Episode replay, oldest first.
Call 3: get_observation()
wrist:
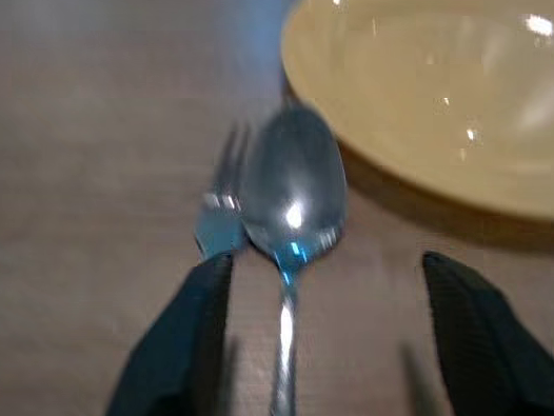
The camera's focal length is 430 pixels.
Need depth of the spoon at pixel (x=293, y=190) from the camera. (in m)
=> 0.134 m
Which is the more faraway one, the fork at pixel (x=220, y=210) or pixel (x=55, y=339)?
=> The fork at pixel (x=220, y=210)
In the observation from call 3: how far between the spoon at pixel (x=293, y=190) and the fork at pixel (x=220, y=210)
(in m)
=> 0.026 m
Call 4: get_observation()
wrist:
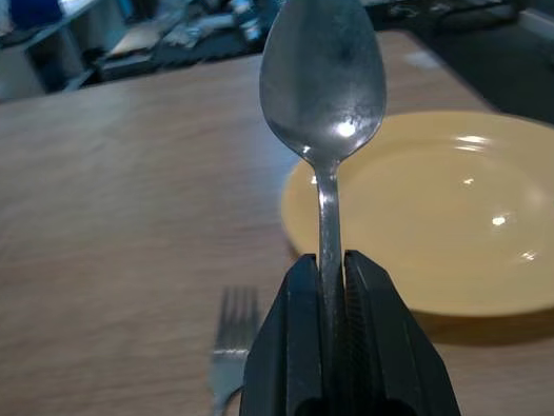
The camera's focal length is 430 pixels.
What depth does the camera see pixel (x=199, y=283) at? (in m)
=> 0.246 m
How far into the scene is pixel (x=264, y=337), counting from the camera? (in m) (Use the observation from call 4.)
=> 0.078 m
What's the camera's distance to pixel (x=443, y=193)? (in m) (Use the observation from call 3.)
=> 0.133 m
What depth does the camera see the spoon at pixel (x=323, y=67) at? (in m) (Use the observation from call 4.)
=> 0.130 m
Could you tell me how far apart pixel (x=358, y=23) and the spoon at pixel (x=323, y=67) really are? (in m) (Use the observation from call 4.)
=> 0.019 m
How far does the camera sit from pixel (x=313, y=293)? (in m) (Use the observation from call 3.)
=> 0.122 m
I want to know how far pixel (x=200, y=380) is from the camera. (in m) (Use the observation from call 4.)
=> 0.194 m
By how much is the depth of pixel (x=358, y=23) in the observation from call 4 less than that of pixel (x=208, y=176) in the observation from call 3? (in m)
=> 0.020 m
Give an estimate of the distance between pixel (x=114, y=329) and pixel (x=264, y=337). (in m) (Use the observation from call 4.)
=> 0.180 m
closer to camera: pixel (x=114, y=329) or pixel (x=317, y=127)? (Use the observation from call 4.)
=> Pixel (x=317, y=127)
